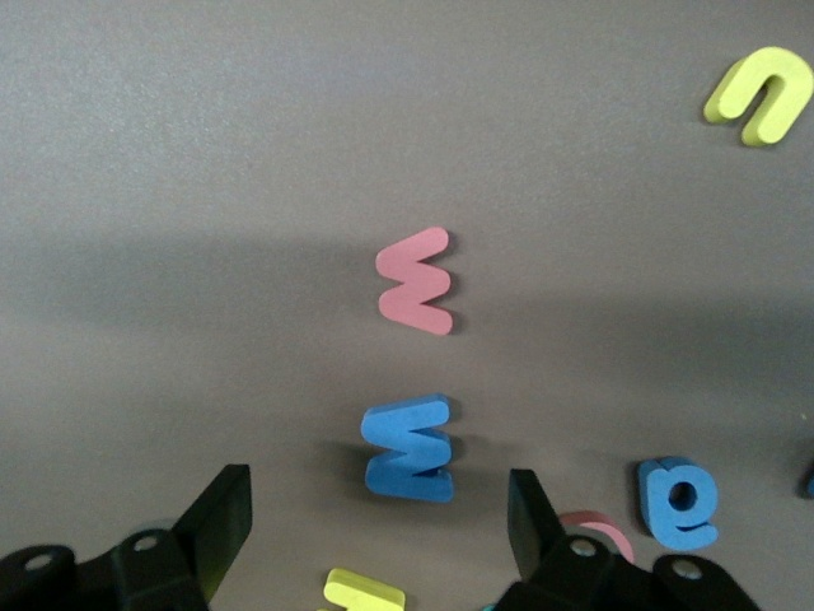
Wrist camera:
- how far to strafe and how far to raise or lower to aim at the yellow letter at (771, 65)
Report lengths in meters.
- That's 0.118 m to the right and 0.137 m up.
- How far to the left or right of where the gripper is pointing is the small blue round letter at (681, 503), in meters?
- I'd say 0.107 m to the right.
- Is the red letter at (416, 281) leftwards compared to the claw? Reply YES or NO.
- NO
